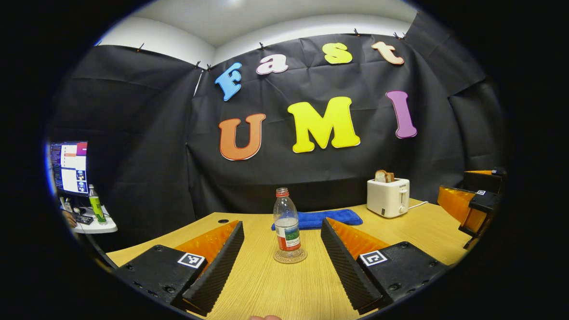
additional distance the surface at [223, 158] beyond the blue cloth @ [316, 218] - 0.254 m
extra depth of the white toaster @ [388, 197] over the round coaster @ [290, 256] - 0.130 m
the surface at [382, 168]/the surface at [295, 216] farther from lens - the surface at [382, 168]
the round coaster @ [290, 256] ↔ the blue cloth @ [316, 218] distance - 0.269 m
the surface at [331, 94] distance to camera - 0.710 m
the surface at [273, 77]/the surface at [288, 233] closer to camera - the surface at [288, 233]
